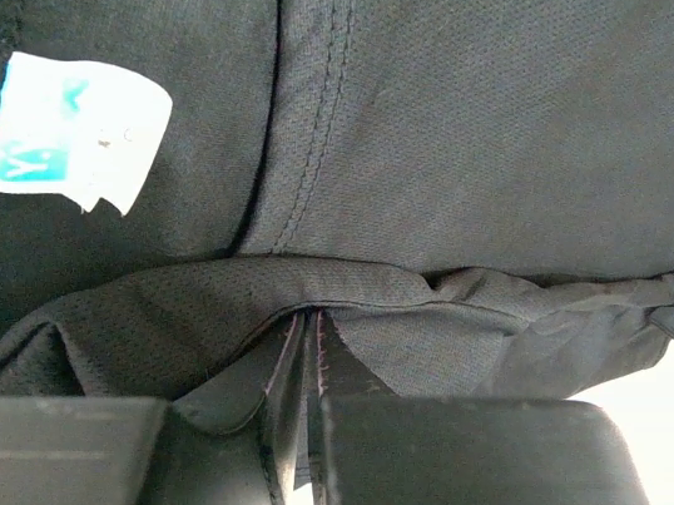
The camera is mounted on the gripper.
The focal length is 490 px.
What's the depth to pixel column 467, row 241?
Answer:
7.3in from the camera.
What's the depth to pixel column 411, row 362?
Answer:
7.5in from the camera.
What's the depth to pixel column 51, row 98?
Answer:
3.4in from the camera.
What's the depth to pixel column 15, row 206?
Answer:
3.6in from the camera.
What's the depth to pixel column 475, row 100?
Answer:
5.5in from the camera.
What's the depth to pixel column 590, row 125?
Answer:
7.1in from the camera.
